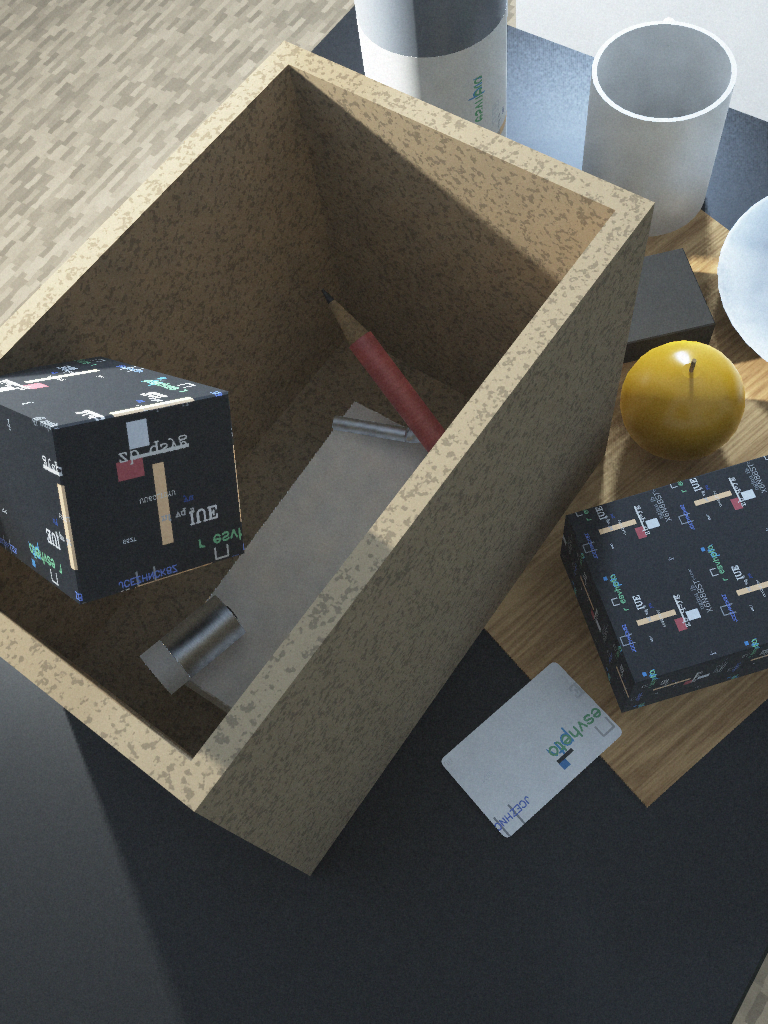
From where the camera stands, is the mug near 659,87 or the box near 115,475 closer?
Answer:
Looks like the box.
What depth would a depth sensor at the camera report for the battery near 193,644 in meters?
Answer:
I'd estimate 0.507 m.
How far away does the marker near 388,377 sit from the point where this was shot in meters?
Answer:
About 0.544 m.
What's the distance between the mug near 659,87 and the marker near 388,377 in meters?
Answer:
It's about 0.305 m.
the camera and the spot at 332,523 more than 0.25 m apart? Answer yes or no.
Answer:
yes
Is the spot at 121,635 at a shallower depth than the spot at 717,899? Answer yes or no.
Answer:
no
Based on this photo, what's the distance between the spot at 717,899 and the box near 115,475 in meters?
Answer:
That's roughly 0.368 m.
